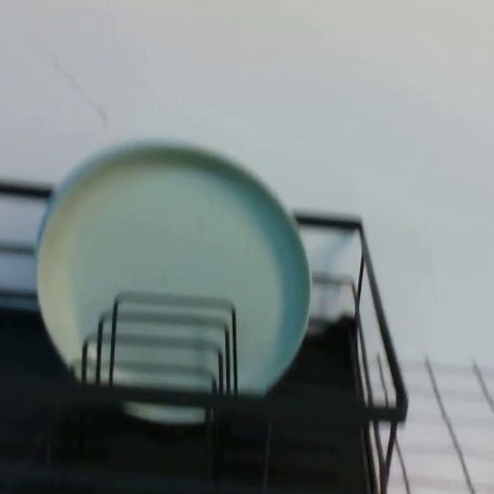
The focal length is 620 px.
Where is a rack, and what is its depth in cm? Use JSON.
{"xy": [331, 411], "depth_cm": 29.4}
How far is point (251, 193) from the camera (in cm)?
46.3
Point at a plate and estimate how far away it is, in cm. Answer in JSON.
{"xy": [167, 231], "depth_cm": 47.0}
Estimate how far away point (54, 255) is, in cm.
44.7
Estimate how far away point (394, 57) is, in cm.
50.3
